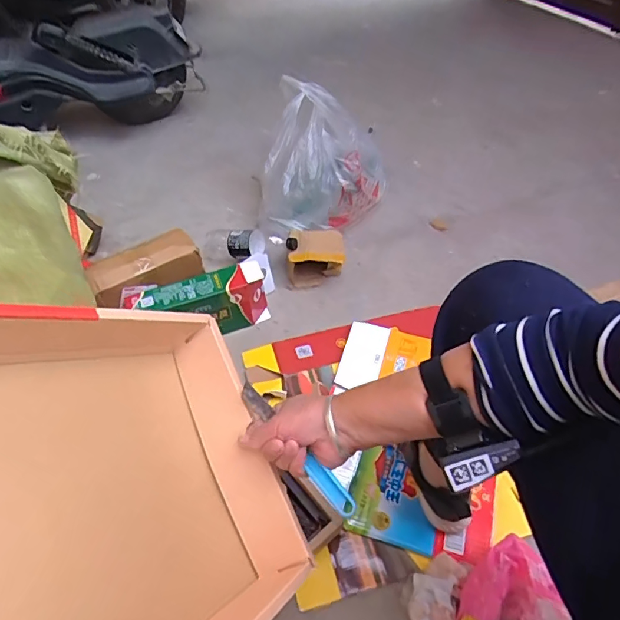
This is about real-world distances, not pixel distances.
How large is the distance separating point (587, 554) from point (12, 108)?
199.2cm

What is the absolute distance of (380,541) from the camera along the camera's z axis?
2.570 feet

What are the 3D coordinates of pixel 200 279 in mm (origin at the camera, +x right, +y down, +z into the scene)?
(-241, -66, 1030)

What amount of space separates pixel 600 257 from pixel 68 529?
1.339 m

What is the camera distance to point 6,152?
0.814 metres

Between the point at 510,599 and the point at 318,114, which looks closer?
the point at 510,599

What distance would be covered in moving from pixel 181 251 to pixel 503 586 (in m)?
0.857

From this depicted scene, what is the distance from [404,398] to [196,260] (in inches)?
29.40

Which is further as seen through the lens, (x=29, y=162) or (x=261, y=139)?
(x=261, y=139)

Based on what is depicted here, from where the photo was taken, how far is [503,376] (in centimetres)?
38.0

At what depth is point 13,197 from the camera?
2.461 ft

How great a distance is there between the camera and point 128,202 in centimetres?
160.0

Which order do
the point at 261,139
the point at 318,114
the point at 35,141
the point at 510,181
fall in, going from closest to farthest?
the point at 35,141
the point at 318,114
the point at 510,181
the point at 261,139

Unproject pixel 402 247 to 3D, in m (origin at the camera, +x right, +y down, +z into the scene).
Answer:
(0.252, -0.172, 1.287)

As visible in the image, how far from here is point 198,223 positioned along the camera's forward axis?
1427mm

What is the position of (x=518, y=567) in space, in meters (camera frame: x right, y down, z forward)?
(0.292, 0.361, 0.658)

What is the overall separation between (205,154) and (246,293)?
934 mm

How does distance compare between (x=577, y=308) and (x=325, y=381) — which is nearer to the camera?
(x=577, y=308)

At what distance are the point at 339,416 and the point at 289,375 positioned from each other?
0.556m

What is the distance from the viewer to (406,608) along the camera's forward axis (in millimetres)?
720

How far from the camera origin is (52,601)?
1.238ft

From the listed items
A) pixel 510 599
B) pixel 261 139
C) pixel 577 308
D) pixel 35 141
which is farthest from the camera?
pixel 261 139

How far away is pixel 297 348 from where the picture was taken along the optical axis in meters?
1.056
